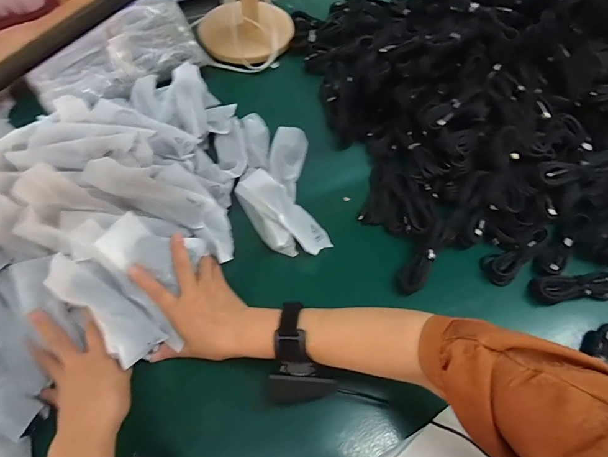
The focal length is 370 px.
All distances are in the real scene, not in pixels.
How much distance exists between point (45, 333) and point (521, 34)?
81.0 cm

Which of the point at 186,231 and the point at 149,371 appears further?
the point at 186,231

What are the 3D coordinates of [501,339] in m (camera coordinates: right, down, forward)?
(0.157, 0.088, 0.289)

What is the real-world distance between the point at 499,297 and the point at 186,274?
41.4 cm

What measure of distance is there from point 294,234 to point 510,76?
1.339 ft

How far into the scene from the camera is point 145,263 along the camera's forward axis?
431mm

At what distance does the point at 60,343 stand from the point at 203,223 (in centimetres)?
20.8

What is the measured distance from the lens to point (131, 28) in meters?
0.646

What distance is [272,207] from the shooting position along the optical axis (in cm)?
51.2

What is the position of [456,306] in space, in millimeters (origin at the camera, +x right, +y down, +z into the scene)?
(203, 104, 485)

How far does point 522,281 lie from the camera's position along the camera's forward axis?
0.498m

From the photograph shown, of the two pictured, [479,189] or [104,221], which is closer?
[104,221]

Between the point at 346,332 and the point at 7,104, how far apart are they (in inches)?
27.96

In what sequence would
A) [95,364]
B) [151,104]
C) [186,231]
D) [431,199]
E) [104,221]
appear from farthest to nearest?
[151,104]
[431,199]
[186,231]
[104,221]
[95,364]

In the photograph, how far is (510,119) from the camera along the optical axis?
1.692ft

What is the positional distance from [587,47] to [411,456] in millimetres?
613

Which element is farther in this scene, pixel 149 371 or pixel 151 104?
pixel 151 104

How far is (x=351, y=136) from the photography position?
2.061 ft

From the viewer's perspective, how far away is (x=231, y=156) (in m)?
0.575

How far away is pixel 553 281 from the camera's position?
19.18 inches

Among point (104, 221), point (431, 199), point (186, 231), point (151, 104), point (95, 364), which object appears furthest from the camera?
point (151, 104)

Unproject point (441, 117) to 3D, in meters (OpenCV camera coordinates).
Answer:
(0.211, -0.170, 0.558)

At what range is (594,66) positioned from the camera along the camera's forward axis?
0.537 meters
